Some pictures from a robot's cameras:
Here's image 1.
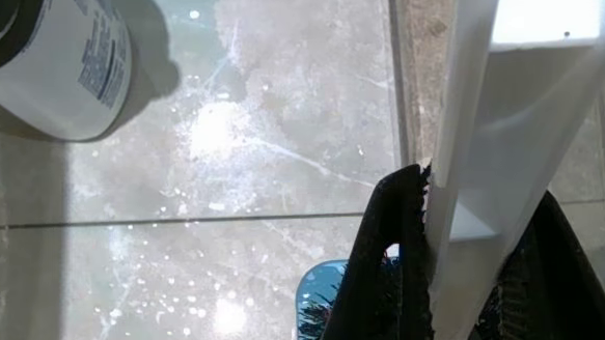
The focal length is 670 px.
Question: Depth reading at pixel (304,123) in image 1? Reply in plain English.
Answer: Looks like 45.7 centimeters.

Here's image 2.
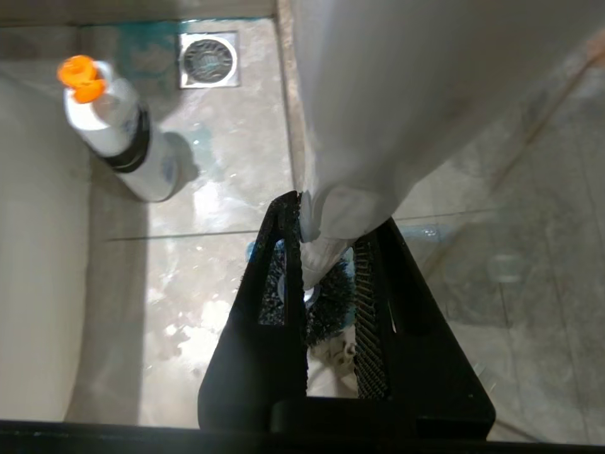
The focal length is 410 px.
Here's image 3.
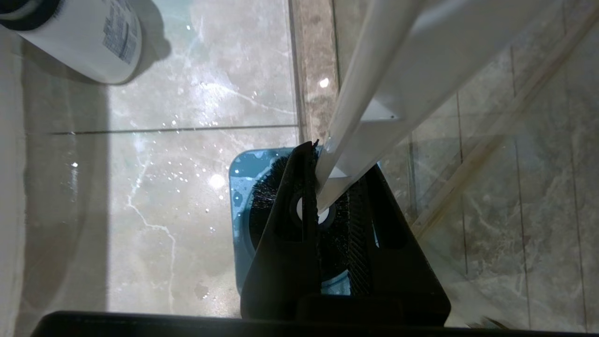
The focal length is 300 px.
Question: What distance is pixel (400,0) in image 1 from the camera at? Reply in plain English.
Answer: Maybe 42.8 centimeters.

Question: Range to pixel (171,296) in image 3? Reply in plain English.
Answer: Somewhere near 34.6 centimeters.

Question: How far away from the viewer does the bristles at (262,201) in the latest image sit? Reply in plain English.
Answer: 18.9 centimeters, roughly.

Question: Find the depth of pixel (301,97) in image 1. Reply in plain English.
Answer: 46.1 centimeters from the camera.

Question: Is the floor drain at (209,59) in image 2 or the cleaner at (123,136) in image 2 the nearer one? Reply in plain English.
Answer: Closer: the cleaner

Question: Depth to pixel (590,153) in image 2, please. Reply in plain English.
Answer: Its depth is about 63.9 centimeters.

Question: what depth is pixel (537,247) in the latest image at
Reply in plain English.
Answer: Roughly 39.0 centimeters.

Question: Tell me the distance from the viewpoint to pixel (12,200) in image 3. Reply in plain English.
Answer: Pixel (12,200) in image 3 sits about 31.4 centimeters away.

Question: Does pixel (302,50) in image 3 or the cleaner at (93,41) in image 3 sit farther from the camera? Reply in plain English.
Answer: That would be pixel (302,50) in image 3.

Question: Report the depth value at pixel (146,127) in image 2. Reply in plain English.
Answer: I'd say 46.1 centimeters.

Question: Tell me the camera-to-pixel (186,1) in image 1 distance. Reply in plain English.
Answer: Depth: 47.7 centimeters.

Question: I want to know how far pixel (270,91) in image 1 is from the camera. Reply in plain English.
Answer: Roughly 46.2 centimeters from the viewpoint.

